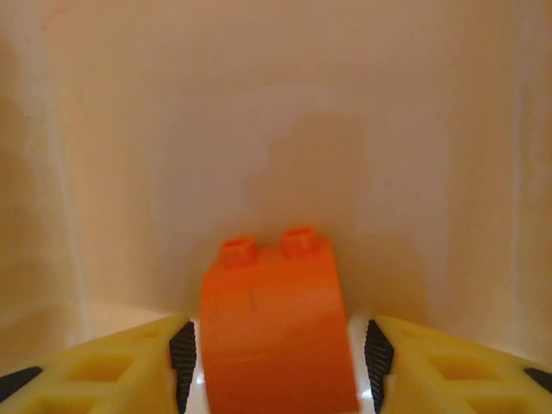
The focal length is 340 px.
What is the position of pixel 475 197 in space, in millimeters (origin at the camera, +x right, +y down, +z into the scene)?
(51, -2, 87)

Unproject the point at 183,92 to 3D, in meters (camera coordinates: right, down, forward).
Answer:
(-0.026, -0.030, 0.091)

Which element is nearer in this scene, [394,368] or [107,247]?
[394,368]

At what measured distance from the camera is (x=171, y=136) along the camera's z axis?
9.3 centimetres

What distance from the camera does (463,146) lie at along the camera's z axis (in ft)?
0.280

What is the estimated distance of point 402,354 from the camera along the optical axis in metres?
0.068

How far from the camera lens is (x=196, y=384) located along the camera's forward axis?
0.104m

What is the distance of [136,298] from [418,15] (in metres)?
0.110

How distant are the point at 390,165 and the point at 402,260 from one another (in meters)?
0.026

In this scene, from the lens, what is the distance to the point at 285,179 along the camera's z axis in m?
0.092

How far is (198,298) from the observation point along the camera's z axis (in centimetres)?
10.0

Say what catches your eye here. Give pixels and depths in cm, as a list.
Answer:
- orange brick (276,328): 6.9 cm

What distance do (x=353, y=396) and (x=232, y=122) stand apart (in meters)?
0.071

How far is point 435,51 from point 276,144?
0.150ft

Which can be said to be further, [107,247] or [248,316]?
[107,247]

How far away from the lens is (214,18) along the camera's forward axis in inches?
3.41

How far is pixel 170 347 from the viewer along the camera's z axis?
0.073 m
